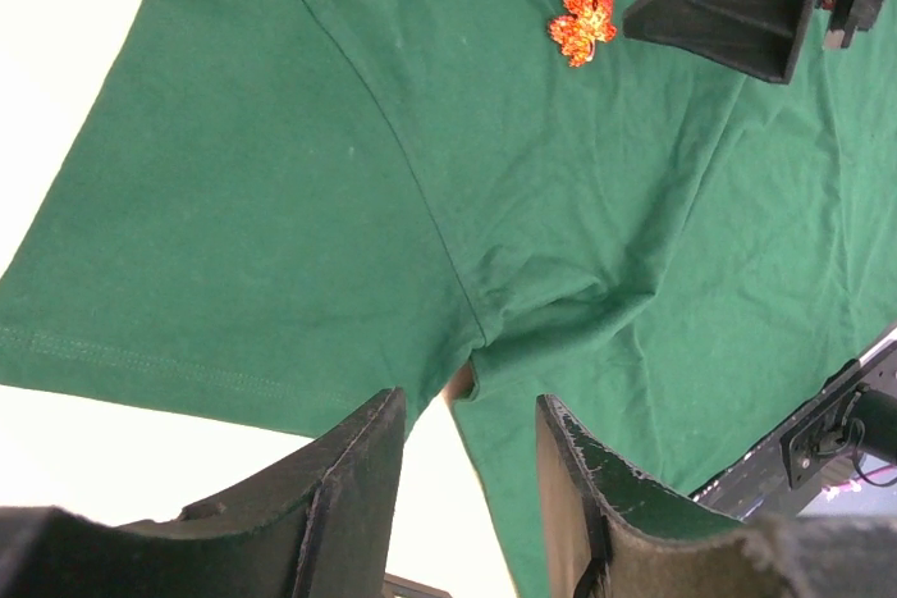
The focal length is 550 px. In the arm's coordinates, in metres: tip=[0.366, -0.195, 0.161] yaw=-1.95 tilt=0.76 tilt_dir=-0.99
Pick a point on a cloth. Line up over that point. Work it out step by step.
Cloth: pixel (367, 199)
Going straight down, the gripper lands at: (337, 296)
Gap right in the picture ≈ 0.017 m
Gap up in the picture ≈ 0.048 m
Picture right, in the arm's axes = (cos(yaw), sin(yaw)) = (cos(-1.95), sin(-1.95)) = (-0.370, -0.929)
Picture up, in the arm's axes = (-sin(yaw), cos(yaw)) = (0.929, -0.370)
Move = gap right · picture right + gap up · picture up = 0.017 · (-0.370, -0.929) + 0.048 · (0.929, -0.370) = (0.038, -0.034) m
Goal = tip + move = (0.366, -0.195) + (0.038, -0.034) = (0.404, -0.229) m
Length of the move = √(0.038² + (-0.034)²) = 0.051 m
Already lined up (within 0.02 m)? 0.051 ≥ 0.02, so no
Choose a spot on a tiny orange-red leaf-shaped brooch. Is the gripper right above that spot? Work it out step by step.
Tiny orange-red leaf-shaped brooch: pixel (579, 28)
Going straight down, the gripper lands at: (337, 296)
Gap right in the picture ≈ 0.129 m
Gap up in the picture ≈ 0.135 m
Picture right, in the arm's axes = (cos(yaw), sin(yaw)) = (cos(-1.95), sin(-1.95)) = (-0.370, -0.929)
Picture up, in the arm's axes = (-sin(yaw), cos(yaw)) = (0.929, -0.370)
Move = gap right · picture right + gap up · picture up = 0.129 · (-0.370, -0.929) + 0.135 · (0.929, -0.370) = (0.078, -0.170) m
Goal = tip + move = (0.366, -0.195) + (0.078, -0.170) = (0.444, -0.365) m
Length of the move = √(0.078² + (-0.170)²) = 0.187 m
Lined up (within 0.02 m)? 0.187 ≥ 0.02, so no
